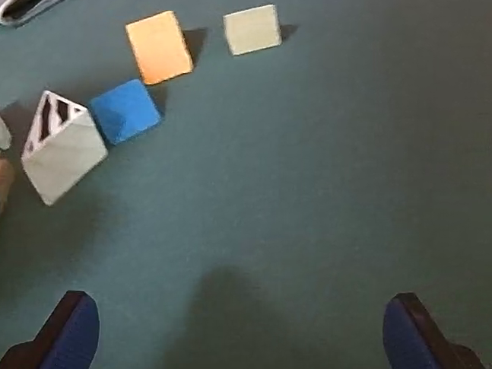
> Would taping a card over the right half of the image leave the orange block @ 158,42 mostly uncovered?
yes
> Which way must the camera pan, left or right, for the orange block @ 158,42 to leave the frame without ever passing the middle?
right
